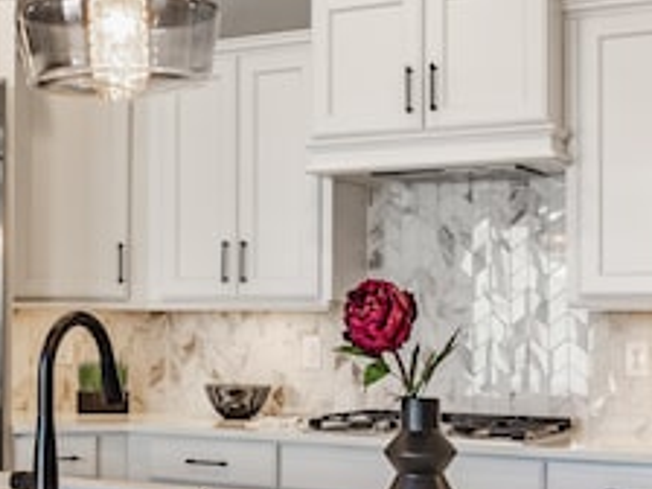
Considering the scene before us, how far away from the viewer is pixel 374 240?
4.78 metres

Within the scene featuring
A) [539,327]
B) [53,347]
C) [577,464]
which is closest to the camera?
[53,347]

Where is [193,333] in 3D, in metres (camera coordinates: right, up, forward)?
(-0.53, -0.36, 5.12)

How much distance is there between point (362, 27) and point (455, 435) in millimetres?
1363

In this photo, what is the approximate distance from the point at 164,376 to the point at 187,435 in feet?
2.58

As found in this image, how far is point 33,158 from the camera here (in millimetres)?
4827

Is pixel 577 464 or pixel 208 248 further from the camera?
pixel 208 248

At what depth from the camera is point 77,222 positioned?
4.85 m

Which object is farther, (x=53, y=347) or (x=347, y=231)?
(x=347, y=231)

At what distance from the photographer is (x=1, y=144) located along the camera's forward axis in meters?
4.46

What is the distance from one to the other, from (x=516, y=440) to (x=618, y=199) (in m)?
0.82

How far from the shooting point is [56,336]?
7.59ft

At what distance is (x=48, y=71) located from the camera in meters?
2.48

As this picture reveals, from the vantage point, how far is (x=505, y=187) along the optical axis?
4536 mm

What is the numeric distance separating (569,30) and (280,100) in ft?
3.45

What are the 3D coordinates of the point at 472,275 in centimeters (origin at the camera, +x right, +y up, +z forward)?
(52, -11, 458)

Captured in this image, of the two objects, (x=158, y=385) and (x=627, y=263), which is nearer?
(x=627, y=263)

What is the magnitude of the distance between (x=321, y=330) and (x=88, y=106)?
1213mm

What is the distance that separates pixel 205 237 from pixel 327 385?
72 centimetres

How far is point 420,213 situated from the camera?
4.70 meters

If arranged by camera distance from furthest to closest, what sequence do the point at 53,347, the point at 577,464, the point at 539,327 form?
the point at 539,327 > the point at 577,464 > the point at 53,347

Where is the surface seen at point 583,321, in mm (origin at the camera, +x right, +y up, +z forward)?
(868, -264, 4403)

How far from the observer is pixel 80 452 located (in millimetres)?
4483
